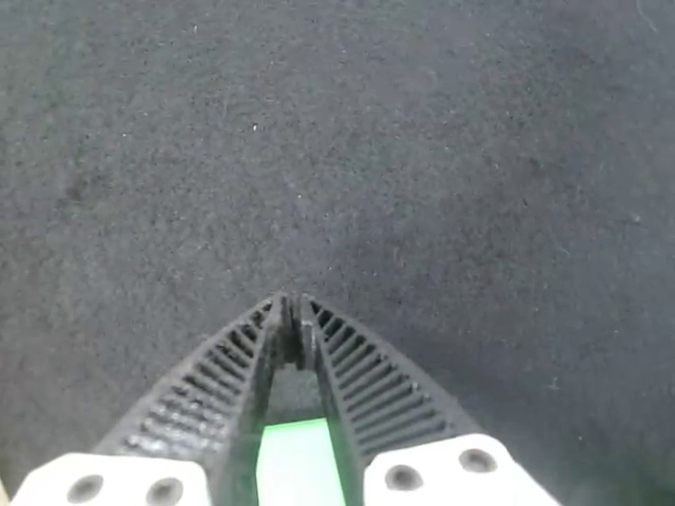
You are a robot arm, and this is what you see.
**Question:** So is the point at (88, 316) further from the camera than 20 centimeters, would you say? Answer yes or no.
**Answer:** No.

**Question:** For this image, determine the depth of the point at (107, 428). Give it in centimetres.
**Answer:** 15.8

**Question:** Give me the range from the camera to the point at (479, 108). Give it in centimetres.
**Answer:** 17.5

